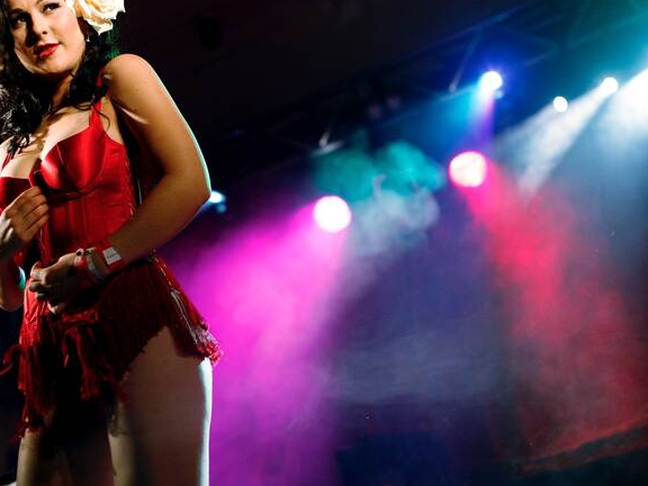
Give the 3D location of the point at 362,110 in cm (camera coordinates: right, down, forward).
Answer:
(33, -114, 587)

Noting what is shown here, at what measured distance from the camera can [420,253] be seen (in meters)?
6.87

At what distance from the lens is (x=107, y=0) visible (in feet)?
4.04

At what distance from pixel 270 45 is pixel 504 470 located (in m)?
3.73

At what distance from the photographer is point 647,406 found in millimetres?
5765

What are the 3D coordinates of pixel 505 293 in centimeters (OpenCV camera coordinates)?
(172, 47, 652)

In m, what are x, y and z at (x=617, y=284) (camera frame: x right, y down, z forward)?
(2.61, 0.36, 6.14)

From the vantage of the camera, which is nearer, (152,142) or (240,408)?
(152,142)

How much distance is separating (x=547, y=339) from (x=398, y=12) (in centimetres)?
316

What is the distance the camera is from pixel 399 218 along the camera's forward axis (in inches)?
273

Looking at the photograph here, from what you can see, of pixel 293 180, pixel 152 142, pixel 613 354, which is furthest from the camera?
pixel 293 180

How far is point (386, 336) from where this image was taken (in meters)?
6.80

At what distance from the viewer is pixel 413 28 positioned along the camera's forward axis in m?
5.74

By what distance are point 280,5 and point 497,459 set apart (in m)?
3.91

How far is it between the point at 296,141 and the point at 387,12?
1.40 meters

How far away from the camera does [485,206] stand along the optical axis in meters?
6.71

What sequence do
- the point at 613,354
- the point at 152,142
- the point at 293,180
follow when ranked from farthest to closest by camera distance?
the point at 293,180 → the point at 613,354 → the point at 152,142

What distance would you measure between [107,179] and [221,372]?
581cm

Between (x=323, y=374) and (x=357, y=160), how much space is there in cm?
213

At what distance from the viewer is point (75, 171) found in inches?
43.5

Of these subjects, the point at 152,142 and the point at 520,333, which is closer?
the point at 152,142

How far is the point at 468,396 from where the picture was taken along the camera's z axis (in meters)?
6.16
